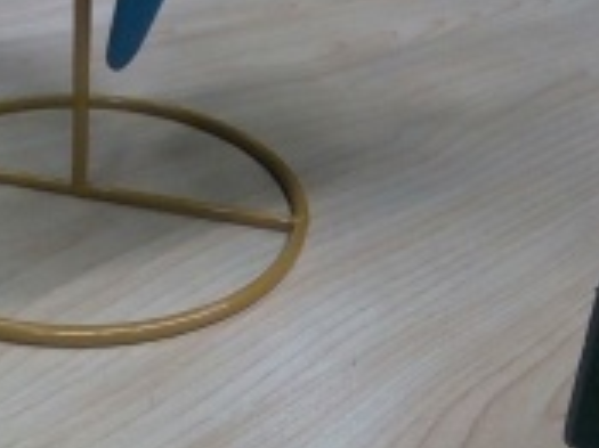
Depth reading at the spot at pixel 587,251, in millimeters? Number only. 284
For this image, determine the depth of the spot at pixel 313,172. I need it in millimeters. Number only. 302
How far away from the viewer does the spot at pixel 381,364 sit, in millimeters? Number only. 212
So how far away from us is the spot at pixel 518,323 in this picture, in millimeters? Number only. 240
